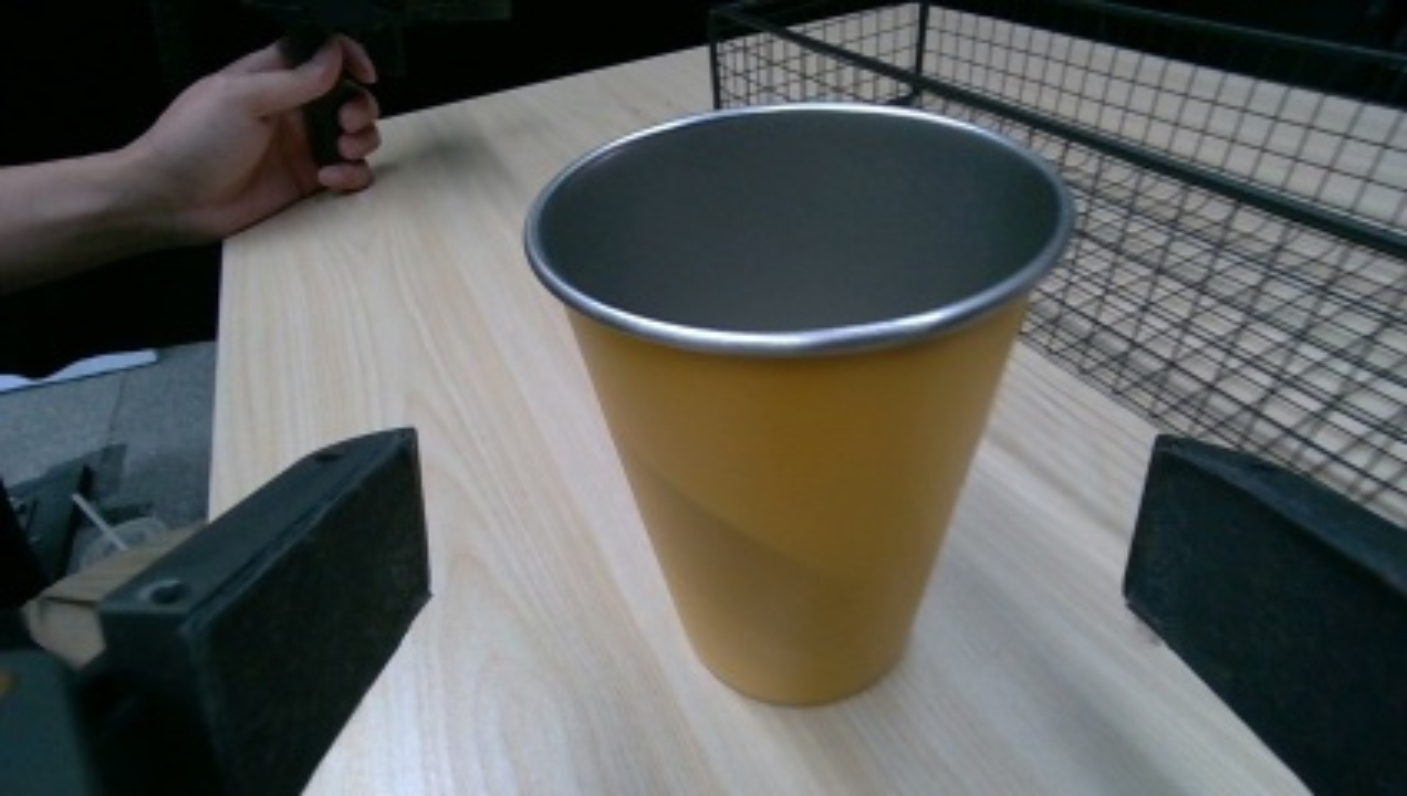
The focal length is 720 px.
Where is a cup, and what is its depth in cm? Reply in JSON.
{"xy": [794, 257], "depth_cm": 16.3}
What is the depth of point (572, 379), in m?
0.269
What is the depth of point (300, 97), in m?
0.376
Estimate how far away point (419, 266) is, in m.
0.346
